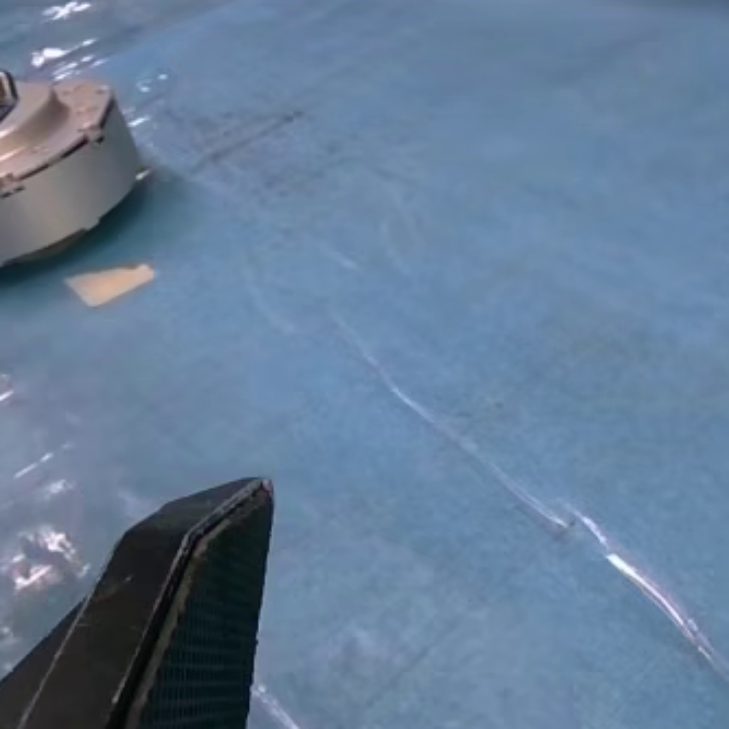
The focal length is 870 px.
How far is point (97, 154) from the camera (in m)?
0.306
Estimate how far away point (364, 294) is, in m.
0.263
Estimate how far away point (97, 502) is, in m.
0.216
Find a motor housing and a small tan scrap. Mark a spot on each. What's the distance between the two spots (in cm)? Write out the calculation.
Motor housing: at (29, 174), depth ≈ 29.1 cm
Small tan scrap: at (110, 285), depth ≈ 29.5 cm
Difference across the image ≈ 4.6 cm
Depth difference = 29.5 - 29.1 = 0.4 cm
Distance = √(difference across the image² + depth difference²) = √(4.6² + 0.4²) = 4.6 cm
